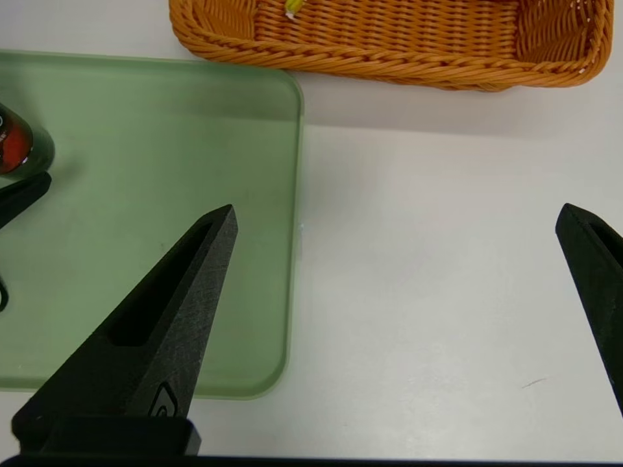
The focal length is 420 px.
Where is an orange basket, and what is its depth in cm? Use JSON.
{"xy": [394, 62], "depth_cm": 27.9}
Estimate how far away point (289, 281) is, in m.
0.34
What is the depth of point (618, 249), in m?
0.10
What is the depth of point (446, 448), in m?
0.33
